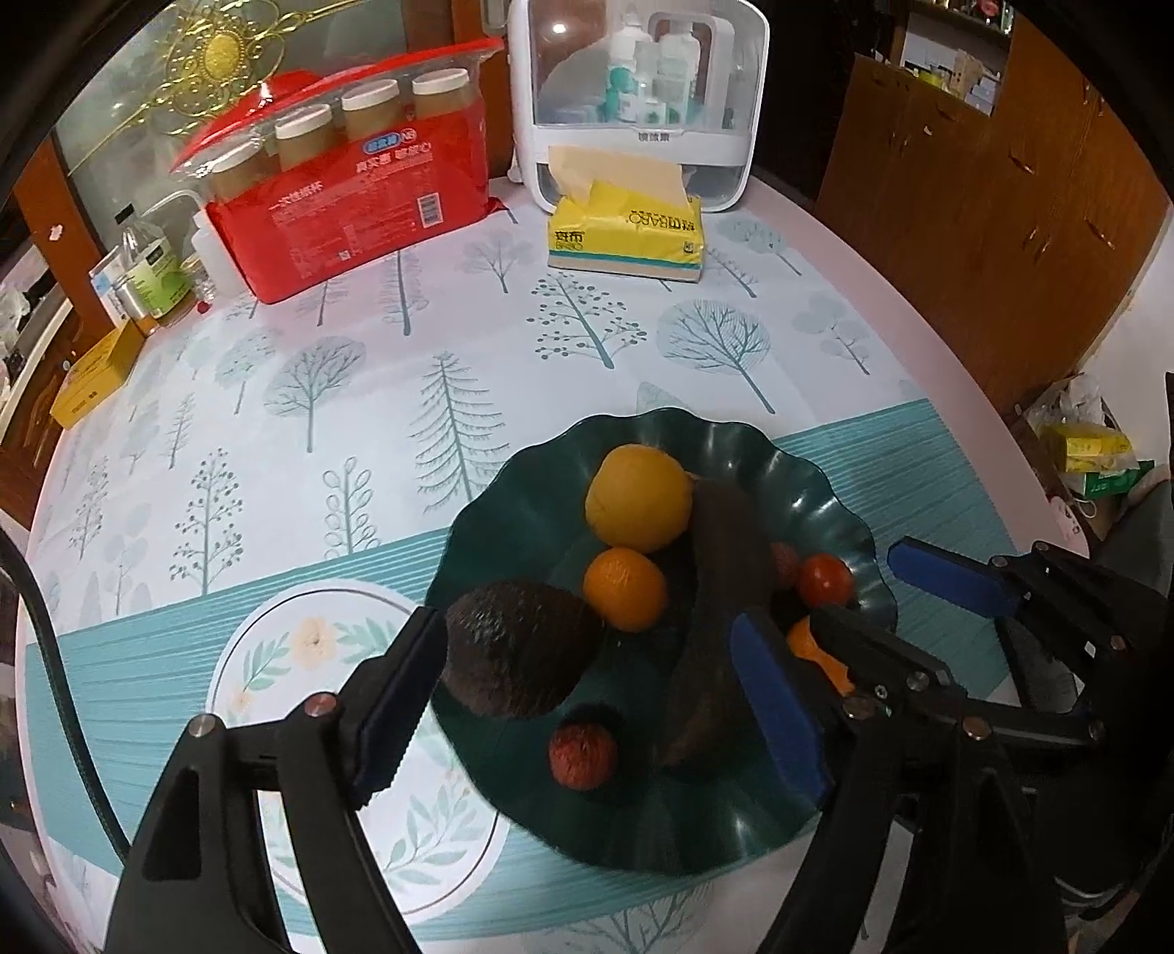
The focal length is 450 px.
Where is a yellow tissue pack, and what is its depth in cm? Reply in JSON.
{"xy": [605, 223], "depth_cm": 32.6}
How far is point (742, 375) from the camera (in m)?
0.308
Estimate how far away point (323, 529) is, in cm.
24.9
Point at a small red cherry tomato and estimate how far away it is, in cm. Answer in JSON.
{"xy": [825, 577], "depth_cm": 19.8}
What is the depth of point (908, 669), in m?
0.096
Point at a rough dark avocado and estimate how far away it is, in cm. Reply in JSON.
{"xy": [523, 643], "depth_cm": 16.5}
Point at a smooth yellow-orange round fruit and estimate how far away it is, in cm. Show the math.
Position in the image: (637, 505)
Opposite edges: (589, 486), (690, 510)
Span in pixels = √((690 - 589)² + (510 - 486)²) = 104 px
Physical span ≈ 5.0 cm
Distance from the camera = focal length × physical span / span in pixels = 450 × 5.0 / 104 = 21.6 cm
